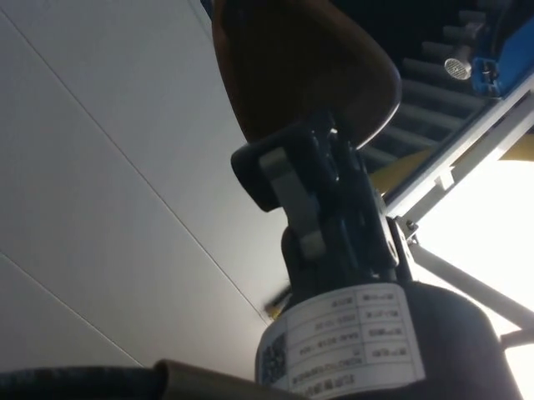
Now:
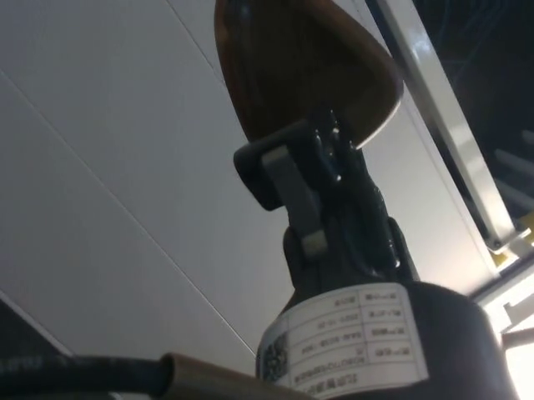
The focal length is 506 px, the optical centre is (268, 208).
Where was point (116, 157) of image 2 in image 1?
out of view
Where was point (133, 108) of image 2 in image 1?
out of view
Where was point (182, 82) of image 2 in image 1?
[19, 87]
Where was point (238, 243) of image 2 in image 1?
[98, 247]
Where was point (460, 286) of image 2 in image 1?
hidden
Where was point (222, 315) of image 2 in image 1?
[88, 320]
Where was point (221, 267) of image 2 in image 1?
[83, 272]
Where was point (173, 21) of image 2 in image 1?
[4, 24]
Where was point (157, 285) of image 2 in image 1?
[13, 302]
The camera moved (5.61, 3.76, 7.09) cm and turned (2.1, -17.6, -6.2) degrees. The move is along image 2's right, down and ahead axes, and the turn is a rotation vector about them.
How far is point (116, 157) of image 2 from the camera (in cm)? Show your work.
Same point in image 1: out of view, so can't triangulate
Depth by eye ≈ 138.4 cm
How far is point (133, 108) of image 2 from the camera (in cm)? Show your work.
Same point in image 1: out of view, so can't triangulate
Depth by eye ≈ 134.3 cm
